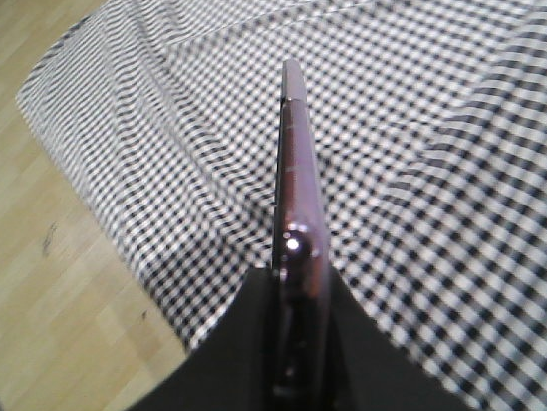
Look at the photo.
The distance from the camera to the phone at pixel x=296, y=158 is 0.13 m.
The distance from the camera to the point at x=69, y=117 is 1.08 m.
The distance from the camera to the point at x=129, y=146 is 0.93 m.
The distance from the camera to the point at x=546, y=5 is 0.54 m.
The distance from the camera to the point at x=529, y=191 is 0.45 m.
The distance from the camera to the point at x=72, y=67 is 1.17 m.
